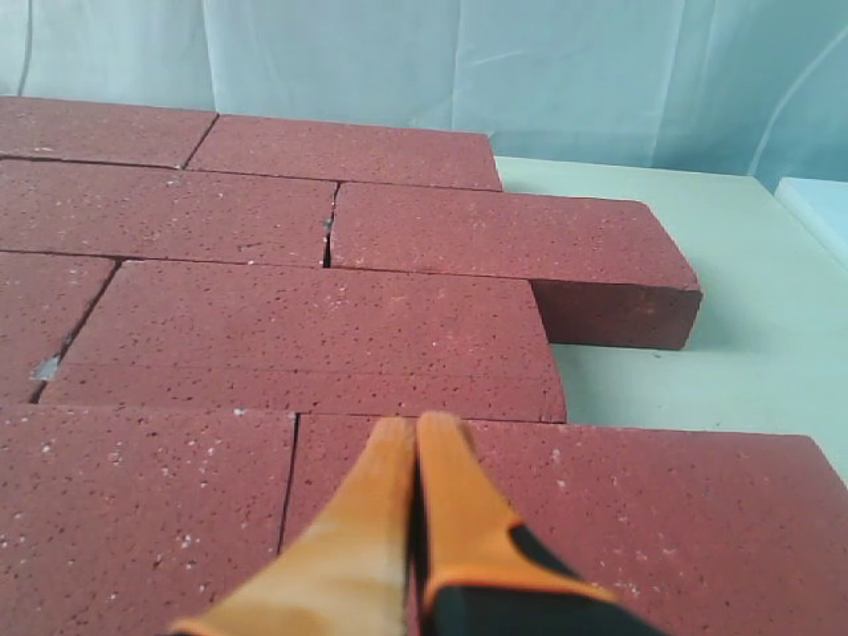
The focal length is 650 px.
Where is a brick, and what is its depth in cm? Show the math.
Position in the image: (614, 281)
Edges: (331, 254), (696, 278)
Apparent size = √((696 - 331)² + (278 - 254)²) = 366 px
Physical size ≈ 23.1 cm
Distance = focal length · physical size / apparent size = 650 · 23.1 / 366 = 41.0 cm
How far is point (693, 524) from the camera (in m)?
0.264
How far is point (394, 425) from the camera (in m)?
0.110
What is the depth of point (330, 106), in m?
0.691
